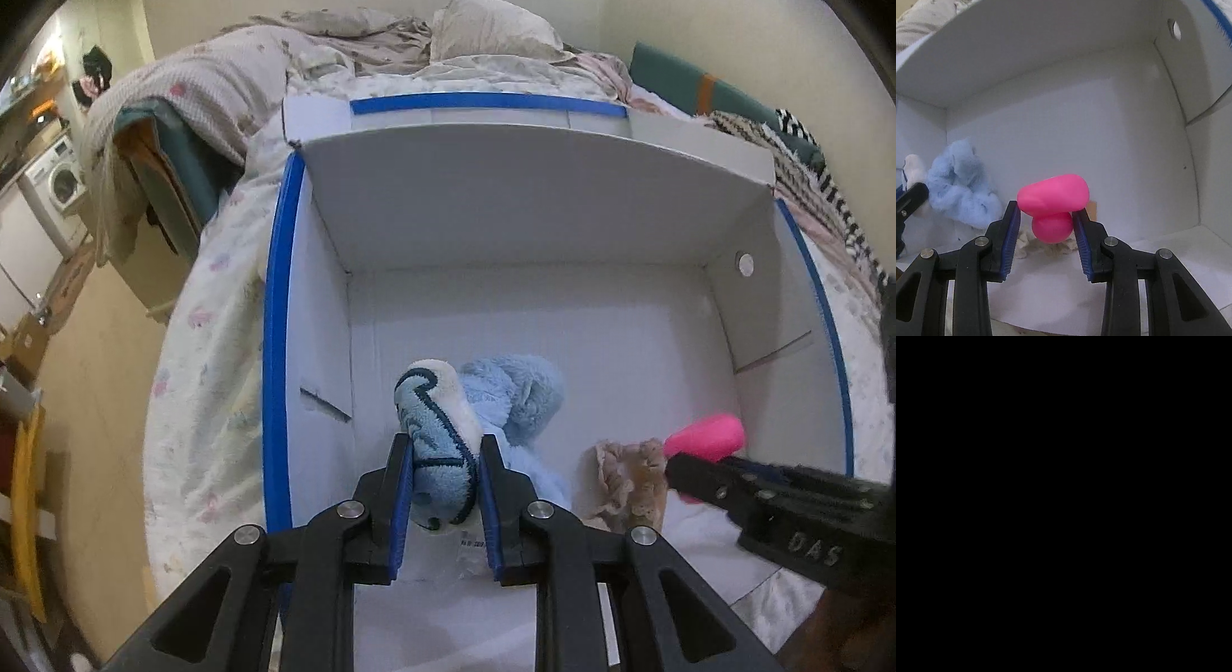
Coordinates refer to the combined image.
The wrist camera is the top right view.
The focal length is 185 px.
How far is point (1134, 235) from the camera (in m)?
0.158
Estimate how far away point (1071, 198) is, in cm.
9.9
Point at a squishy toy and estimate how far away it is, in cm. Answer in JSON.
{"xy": [1053, 193], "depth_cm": 9.9}
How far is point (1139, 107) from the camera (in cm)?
16.6
